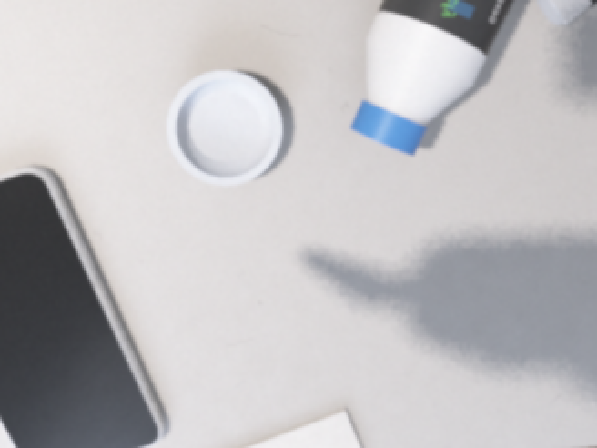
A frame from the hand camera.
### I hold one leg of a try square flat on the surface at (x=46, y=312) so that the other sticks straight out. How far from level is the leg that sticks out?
90 deg.

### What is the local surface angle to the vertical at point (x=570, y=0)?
90 deg.

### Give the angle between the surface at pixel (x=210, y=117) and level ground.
0 deg.

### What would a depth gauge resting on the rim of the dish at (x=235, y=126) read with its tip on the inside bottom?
1 centimetre.

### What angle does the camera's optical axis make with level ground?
72 deg.

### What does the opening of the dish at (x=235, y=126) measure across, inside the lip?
4 centimetres.

